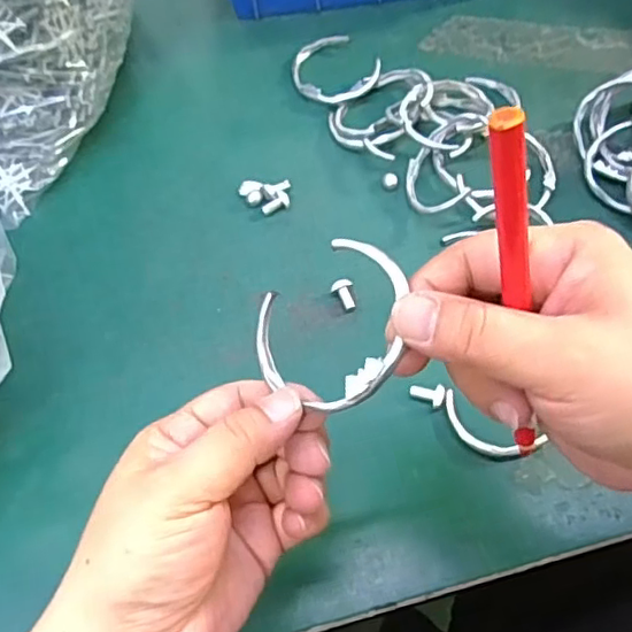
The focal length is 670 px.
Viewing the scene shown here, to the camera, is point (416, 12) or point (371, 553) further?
point (416, 12)

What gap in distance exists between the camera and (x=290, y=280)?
39.1 cm

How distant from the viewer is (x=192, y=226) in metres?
0.415

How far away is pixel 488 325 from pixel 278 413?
7.9cm

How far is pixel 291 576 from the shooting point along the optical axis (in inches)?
12.53

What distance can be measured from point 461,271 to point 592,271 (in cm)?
4.1

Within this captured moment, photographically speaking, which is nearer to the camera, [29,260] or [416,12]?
[29,260]

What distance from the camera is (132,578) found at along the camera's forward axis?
209 millimetres

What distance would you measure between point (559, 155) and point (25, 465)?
36.3cm

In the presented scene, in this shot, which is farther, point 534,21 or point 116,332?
point 534,21

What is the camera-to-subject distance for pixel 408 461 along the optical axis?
34.0cm

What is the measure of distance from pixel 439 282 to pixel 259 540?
12.4 centimetres

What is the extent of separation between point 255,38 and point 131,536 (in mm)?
398

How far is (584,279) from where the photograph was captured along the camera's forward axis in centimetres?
20.5

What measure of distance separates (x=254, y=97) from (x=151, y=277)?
0.157m

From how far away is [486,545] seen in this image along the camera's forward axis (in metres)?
0.317

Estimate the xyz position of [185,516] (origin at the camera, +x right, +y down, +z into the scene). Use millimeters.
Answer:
(-42, 64, 214)

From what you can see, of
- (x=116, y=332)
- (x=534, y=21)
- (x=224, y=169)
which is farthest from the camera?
(x=534, y=21)

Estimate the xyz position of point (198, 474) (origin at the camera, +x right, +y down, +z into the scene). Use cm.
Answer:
(-3.9, 5.2, 21.9)

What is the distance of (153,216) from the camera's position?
0.422m

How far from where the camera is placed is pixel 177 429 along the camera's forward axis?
9.92 inches

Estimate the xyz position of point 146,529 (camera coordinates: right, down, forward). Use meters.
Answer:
(-0.054, 0.067, 0.211)

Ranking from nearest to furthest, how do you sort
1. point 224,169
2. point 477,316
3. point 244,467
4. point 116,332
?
point 477,316 < point 244,467 < point 116,332 < point 224,169
